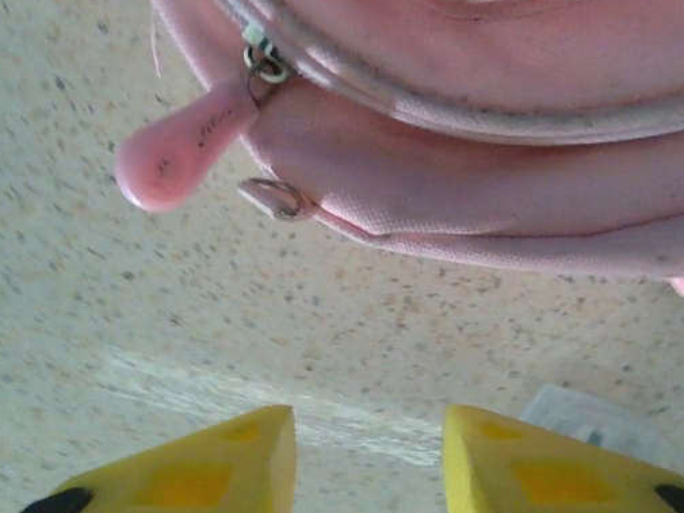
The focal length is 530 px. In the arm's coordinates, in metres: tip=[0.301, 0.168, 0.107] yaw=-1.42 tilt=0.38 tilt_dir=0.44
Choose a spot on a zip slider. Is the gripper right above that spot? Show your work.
Zip slider: pixel (161, 163)
Spot straight below the gripper: (398, 307)
Gap right in the picture ≈ -0.033 m
Gap up in the picture ≈ 0.048 m
Picture right, in the arm's axes = (cos(yaw), sin(yaw)) = (cos(-1.42), sin(-1.42)) = (0.150, -0.989)
Picture up, in the arm's axes = (-sin(yaw), cos(yaw)) = (0.989, 0.150)
Move = gap right × picture right + gap up × picture up = -0.033 × (0.150, -0.989) + 0.048 × (0.989, 0.150) = (0.043, 0.040) m
New position = tip + move = (0.301, 0.168) + (0.043, 0.040) = (0.344, 0.208) m
Length of the move = √(0.043² + 0.040²) = 0.059 m
Lined up (within 0.02 m)? 0.059 ≥ 0.02, so no
